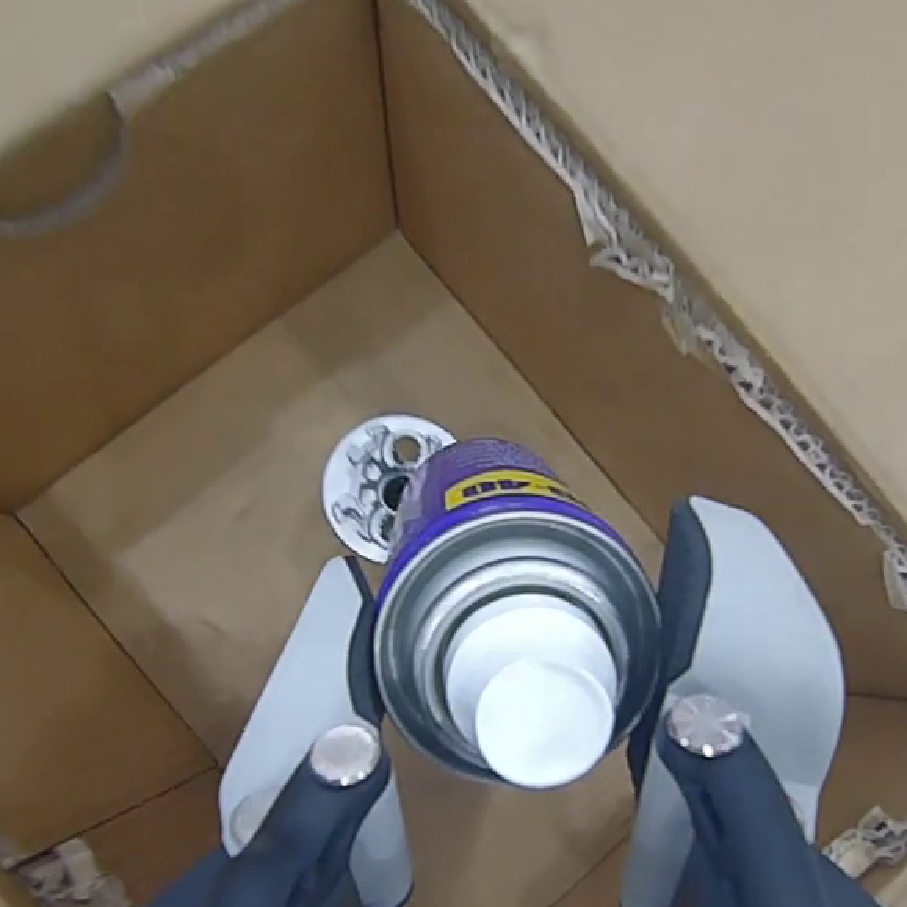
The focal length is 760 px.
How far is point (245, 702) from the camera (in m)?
0.333
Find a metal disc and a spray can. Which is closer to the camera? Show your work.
Metal disc: pixel (365, 475), depth ≈ 29.3 cm
Spray can: pixel (514, 616), depth ≈ 10.1 cm
Compare the depths: 10.1 < 29.3
Closer to the camera: spray can
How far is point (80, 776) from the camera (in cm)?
23.5
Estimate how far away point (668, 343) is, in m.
0.230
